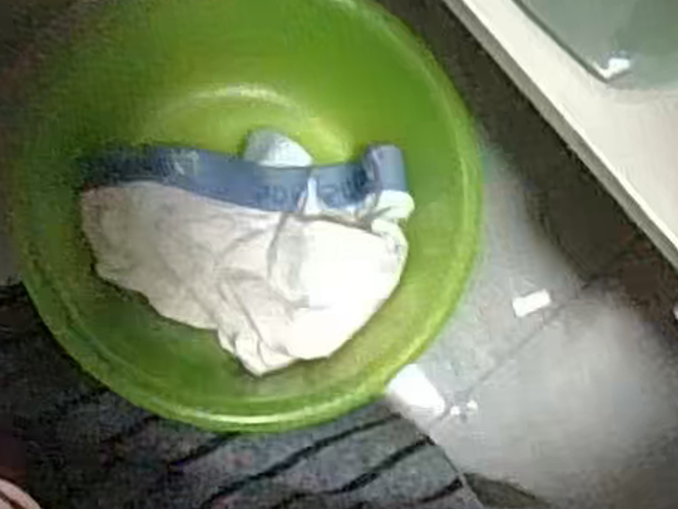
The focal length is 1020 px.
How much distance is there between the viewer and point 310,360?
2.219 feet

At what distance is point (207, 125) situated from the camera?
728 mm

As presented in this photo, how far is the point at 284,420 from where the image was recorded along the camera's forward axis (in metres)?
0.594

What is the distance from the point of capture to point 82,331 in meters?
0.602

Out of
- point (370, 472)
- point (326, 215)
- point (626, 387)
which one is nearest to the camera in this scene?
point (370, 472)

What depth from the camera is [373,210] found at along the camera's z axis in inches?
27.08

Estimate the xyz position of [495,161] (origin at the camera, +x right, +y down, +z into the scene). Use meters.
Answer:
(0.113, -0.068, 0.752)

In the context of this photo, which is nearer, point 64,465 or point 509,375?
point 64,465

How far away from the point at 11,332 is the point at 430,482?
0.285 metres

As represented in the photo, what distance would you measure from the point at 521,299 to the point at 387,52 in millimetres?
214

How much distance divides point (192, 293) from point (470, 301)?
20.2 centimetres

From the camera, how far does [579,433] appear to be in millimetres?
748

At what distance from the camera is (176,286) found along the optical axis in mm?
676

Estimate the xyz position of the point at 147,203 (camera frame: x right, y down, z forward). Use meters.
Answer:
(-0.125, -0.033, 0.660)

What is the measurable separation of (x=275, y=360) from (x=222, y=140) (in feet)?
0.547

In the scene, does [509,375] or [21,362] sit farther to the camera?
[509,375]

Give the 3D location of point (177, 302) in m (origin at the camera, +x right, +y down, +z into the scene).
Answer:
(-0.109, 0.033, 0.684)

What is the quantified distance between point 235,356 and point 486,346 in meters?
0.185

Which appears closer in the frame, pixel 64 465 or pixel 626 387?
pixel 64 465

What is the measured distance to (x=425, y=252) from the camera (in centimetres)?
67.0

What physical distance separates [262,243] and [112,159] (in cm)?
13.0

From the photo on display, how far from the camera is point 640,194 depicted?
46.3cm

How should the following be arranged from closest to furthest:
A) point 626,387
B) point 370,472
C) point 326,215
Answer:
point 370,472, point 326,215, point 626,387
